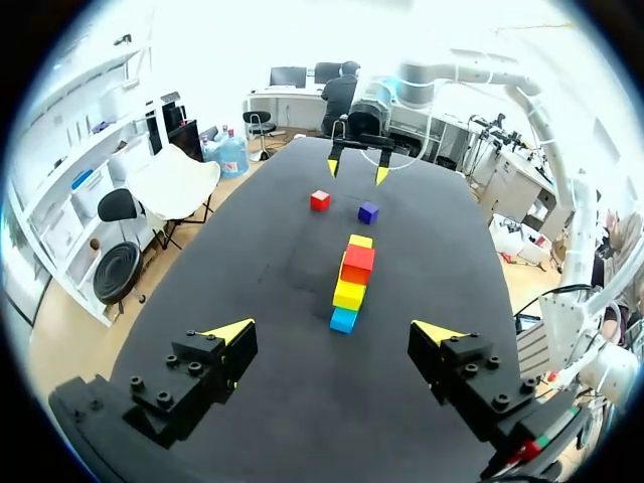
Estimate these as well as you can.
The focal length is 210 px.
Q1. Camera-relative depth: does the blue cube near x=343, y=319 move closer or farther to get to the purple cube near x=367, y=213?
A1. farther

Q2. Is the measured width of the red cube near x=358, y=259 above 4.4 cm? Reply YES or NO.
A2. NO.

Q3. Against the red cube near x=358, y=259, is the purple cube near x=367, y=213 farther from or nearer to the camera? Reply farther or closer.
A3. farther

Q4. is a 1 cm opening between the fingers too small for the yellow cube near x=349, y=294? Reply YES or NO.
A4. YES.

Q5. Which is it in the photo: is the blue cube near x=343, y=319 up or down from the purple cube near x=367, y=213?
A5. down

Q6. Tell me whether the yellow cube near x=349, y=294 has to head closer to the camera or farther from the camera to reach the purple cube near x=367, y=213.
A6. farther

